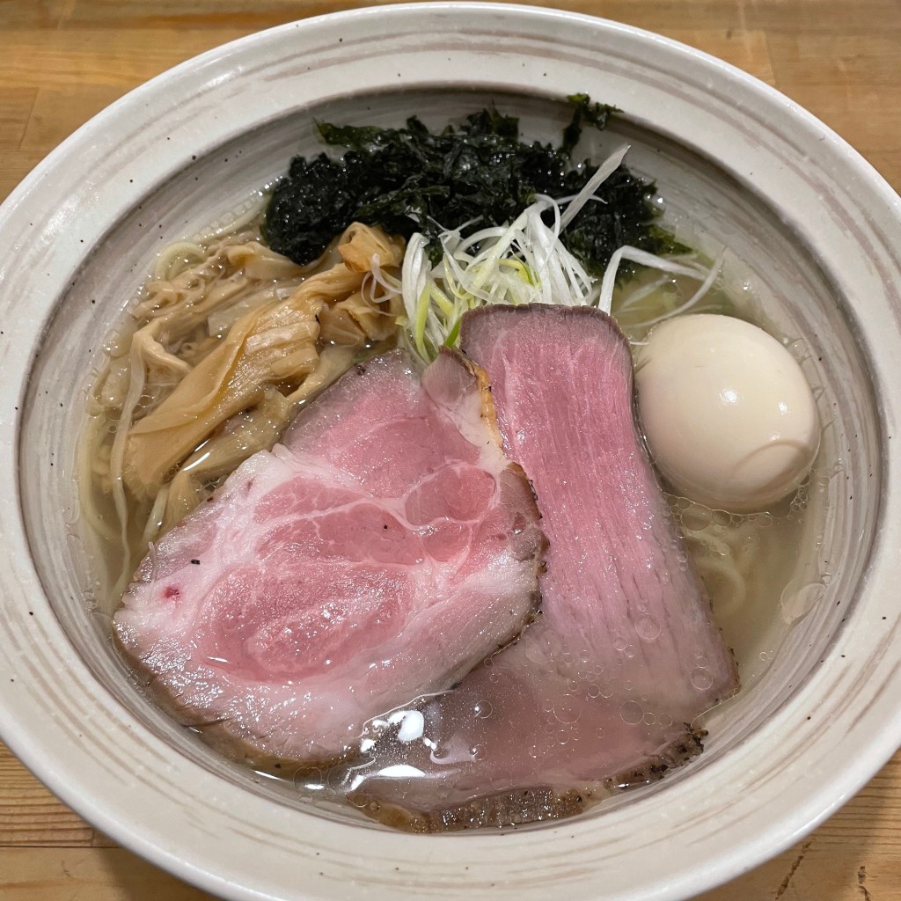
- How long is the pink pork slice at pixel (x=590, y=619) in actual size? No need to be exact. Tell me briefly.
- About 12 centimeters, I think.
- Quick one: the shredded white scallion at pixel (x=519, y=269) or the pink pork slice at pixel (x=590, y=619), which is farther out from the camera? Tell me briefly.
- The shredded white scallion.
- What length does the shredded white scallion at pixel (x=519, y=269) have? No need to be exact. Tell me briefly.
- close to 9 centimeters
